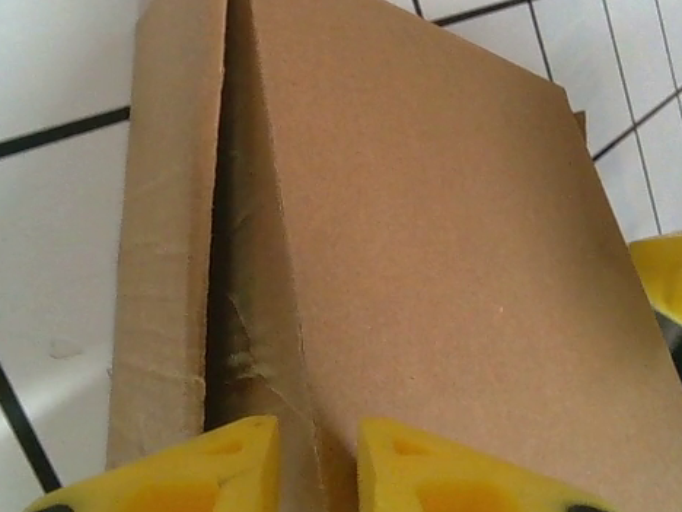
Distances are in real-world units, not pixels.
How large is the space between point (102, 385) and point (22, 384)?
0.019 m

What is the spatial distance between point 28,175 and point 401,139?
0.091 metres

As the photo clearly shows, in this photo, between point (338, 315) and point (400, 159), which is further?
point (400, 159)

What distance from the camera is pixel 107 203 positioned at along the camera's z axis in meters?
0.148

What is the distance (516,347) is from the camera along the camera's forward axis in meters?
0.139

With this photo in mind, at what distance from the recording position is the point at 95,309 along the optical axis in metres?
0.145

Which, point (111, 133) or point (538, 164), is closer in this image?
point (111, 133)

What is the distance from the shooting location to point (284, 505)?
94mm

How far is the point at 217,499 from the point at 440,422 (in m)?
0.056

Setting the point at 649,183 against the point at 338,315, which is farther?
the point at 649,183

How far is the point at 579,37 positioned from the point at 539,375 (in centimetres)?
27.8

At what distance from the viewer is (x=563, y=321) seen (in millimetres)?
157

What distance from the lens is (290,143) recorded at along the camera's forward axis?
112 mm

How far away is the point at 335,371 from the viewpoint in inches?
3.96

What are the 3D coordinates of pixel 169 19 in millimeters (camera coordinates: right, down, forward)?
(-41, -56, 132)

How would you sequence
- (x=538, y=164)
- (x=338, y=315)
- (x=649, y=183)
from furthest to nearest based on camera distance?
(x=649, y=183) > (x=538, y=164) > (x=338, y=315)

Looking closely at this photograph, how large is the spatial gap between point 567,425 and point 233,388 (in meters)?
0.082

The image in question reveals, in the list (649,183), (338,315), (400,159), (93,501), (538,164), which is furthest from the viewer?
(649,183)

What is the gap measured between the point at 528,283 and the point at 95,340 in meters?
0.113

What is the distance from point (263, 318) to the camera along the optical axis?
0.105 metres

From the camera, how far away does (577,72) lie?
34.3 centimetres

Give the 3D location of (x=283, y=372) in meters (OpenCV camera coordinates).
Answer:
(-0.010, 0.020, 0.100)

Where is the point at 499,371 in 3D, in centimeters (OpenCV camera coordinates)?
(3.5, 2.5, 13.1)
